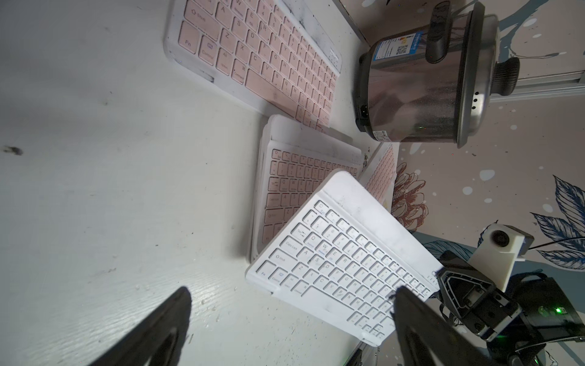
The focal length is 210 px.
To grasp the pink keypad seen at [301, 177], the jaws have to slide right.
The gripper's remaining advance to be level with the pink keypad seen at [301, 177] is 17.9cm.
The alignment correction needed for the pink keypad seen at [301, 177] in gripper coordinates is 1.4cm right and 3.1cm down.
